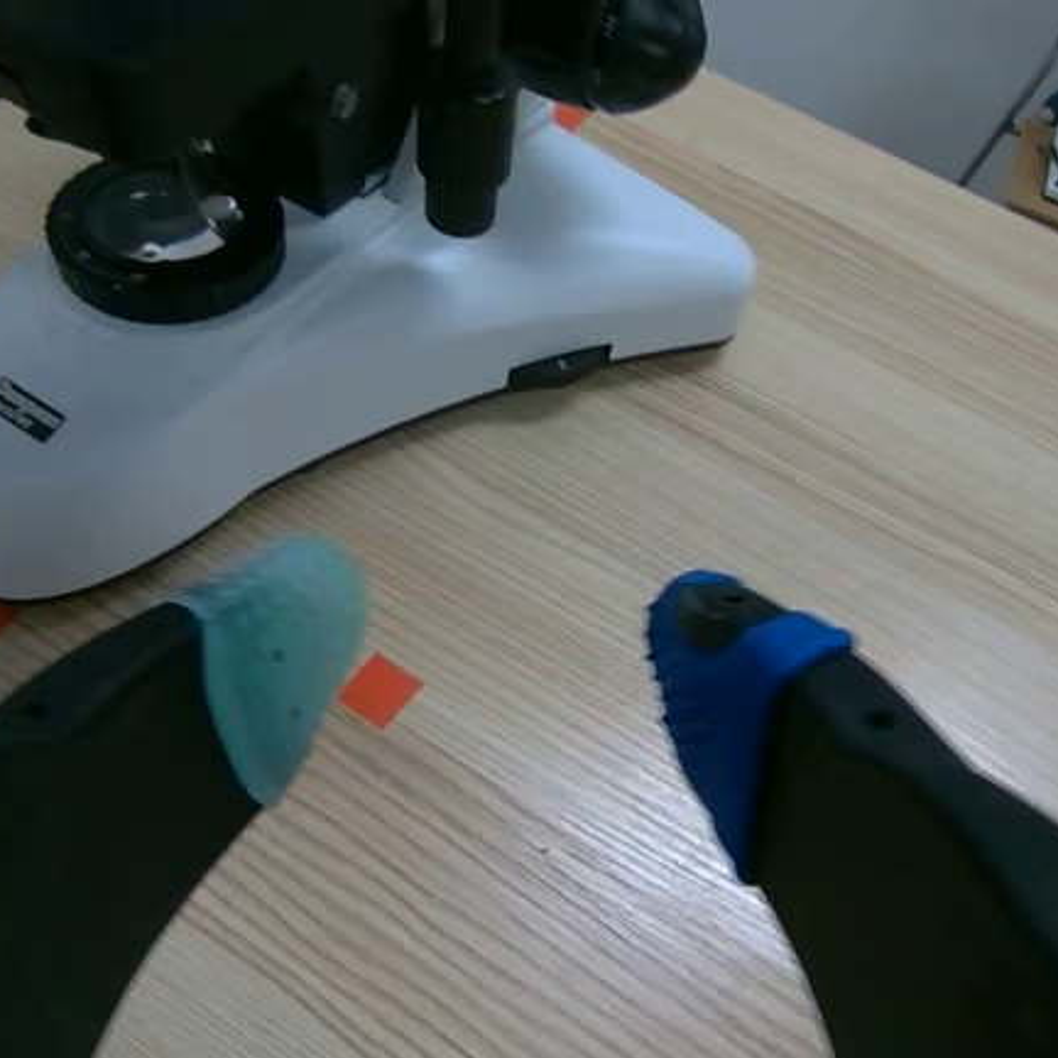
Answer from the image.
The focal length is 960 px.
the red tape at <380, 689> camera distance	0.298 metres
